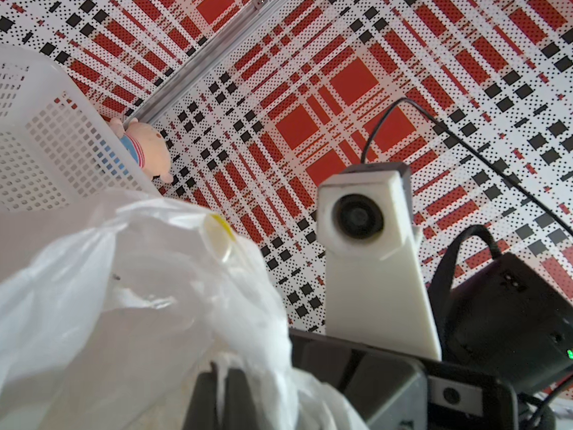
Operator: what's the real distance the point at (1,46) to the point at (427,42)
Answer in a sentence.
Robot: A string stretched from the point at (1,46) to the point at (427,42) would measure 72.0 centimeters.
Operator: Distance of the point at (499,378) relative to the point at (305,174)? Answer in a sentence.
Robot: The vector from the point at (305,174) to the point at (499,378) has a length of 61.7 centimeters.
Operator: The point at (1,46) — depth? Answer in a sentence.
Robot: From the viewpoint of this photo, the point at (1,46) is 33.4 centimeters away.
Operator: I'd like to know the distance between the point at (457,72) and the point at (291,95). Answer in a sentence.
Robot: The estimated distance from the point at (291,95) to the point at (457,72) is 30.9 centimeters.
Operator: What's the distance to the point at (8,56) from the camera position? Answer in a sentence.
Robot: From the viewpoint of this photo, the point at (8,56) is 34.6 centimeters away.
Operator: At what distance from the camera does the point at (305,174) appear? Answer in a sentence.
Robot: From the viewpoint of this photo, the point at (305,174) is 75.6 centimeters away.
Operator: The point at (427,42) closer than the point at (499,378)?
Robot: No
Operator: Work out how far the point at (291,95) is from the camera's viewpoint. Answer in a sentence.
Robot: From the lens, the point at (291,95) is about 75.7 centimeters away.
